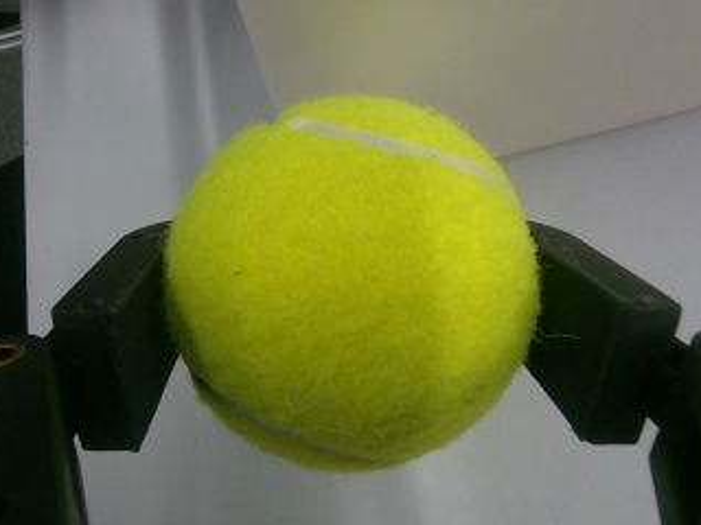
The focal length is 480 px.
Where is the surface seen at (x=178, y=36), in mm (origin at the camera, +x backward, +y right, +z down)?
(-237, -89, -117)

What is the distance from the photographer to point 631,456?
0.588ft

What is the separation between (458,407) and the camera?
2.93 inches

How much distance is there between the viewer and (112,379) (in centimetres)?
6.8

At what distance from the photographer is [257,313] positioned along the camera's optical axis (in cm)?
7.0

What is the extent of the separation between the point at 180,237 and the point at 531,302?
0.060m

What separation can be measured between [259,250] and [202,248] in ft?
0.036

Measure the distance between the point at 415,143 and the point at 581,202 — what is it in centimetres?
15.5

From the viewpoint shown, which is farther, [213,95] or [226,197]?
[213,95]

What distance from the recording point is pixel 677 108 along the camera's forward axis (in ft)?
0.662

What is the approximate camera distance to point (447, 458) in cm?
18.0

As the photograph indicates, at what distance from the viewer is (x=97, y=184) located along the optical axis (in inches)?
8.53

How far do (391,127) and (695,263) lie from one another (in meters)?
0.177

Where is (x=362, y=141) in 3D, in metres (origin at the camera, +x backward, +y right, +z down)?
(-0.076, 0.002, -0.019)

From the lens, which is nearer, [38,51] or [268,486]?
[268,486]

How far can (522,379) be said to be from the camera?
187 millimetres

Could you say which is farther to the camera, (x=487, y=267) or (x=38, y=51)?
(x=38, y=51)
